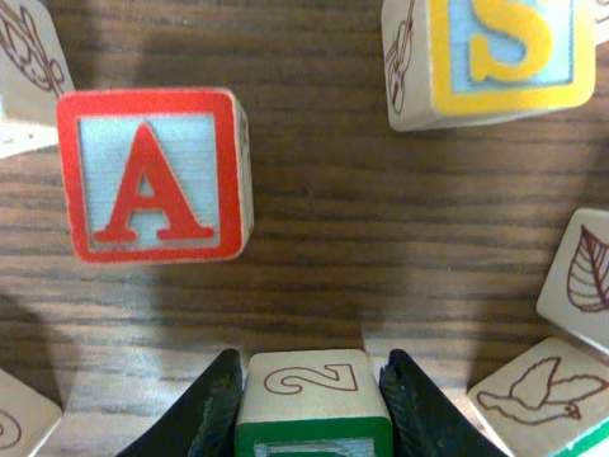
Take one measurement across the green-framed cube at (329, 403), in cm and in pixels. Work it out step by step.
True size ≈ 2.7 cm
Edges: (241, 403), (383, 403)
Size in pixels = 383 - 241 = 142 px
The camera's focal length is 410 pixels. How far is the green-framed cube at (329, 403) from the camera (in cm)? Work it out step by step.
Distance from the camera = focal length · true size / size in pixels = 410 · 2.7 / 142 = 7.8 cm
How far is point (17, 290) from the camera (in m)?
0.099
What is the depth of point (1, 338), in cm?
10.1
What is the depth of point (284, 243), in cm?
10.2
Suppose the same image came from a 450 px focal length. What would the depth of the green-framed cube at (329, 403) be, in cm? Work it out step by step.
Distance from the camera = focal length · true size / size in pixels = 450 · 2.7 / 142 = 8.6 cm
